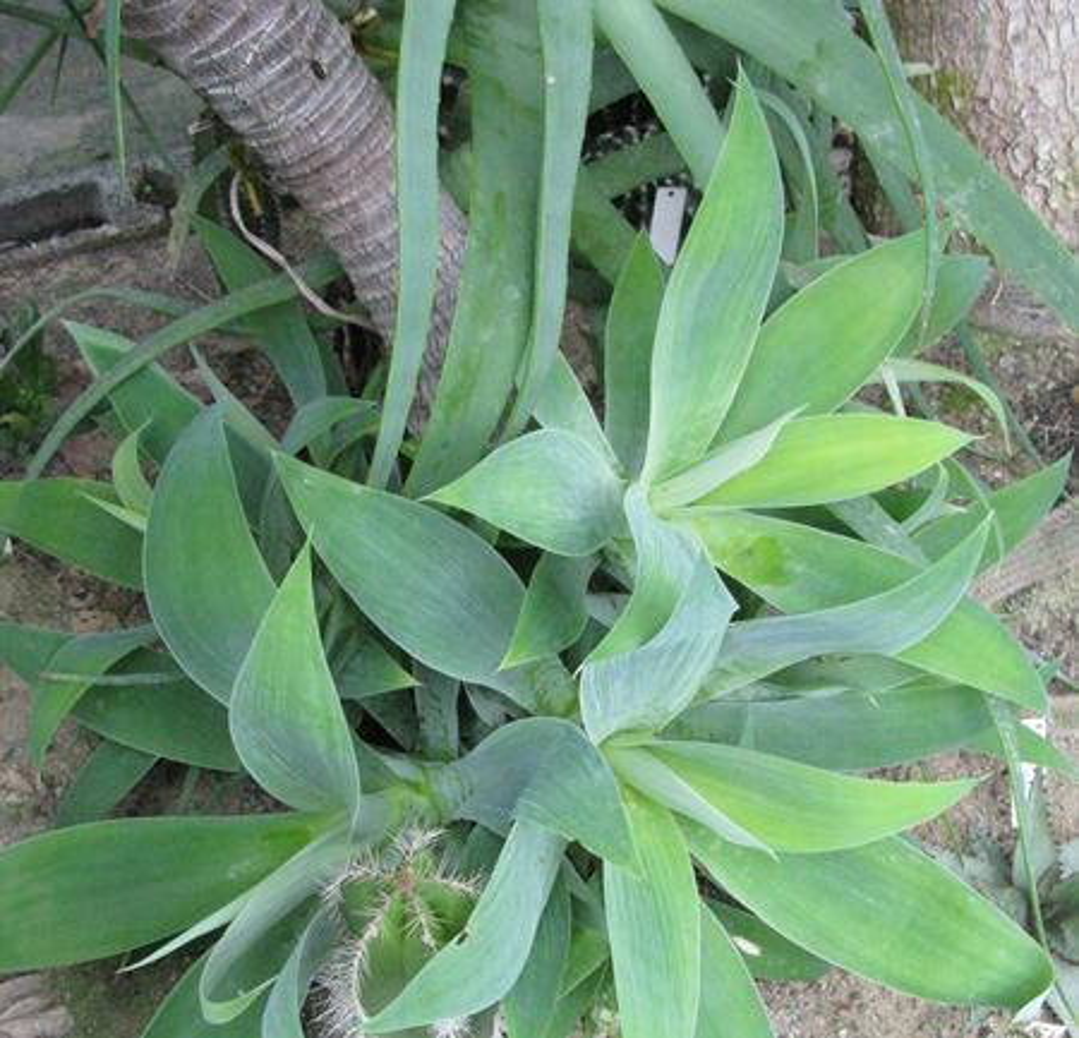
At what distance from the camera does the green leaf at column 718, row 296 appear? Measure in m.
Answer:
1.17 m
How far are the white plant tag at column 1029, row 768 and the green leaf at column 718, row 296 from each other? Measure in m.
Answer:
0.62 m
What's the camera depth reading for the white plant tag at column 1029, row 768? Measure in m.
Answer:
1.56 m
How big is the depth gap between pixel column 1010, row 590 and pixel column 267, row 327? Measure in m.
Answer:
0.24 m
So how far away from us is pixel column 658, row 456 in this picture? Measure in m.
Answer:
1.16 m
